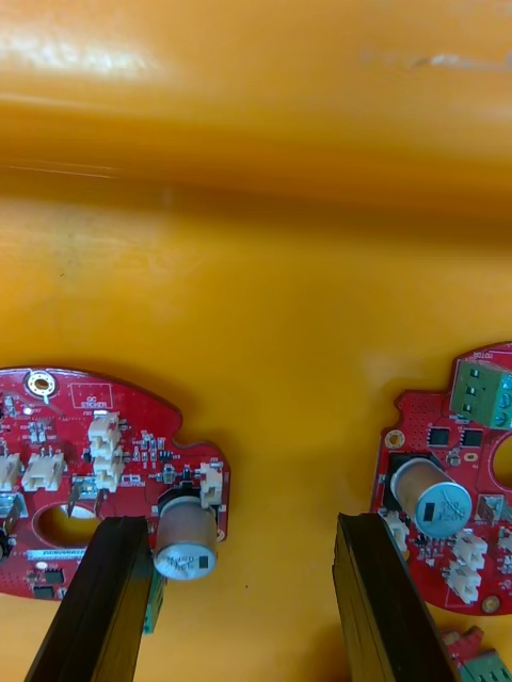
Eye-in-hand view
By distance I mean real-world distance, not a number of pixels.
[INFO] the point at [69, 610] to the point at [427, 31] dist: 14.9 centimetres
[INFO] the point at [427, 31] depth: 9.7 centimetres
[INFO] the point at [342, 21] ↔ the point at [299, 318] distance: 7.1 centimetres
[INFO] depth at the point at [342, 21]: 9.5 centimetres
[INFO] the point at [299, 318] depth (from camera): 11.5 centimetres
[INFO] Euclidean the point at [94, 129]–the point at [47, 601]: 14.8 centimetres
[INFO] the point at [94, 129] depth value: 9.7 centimetres
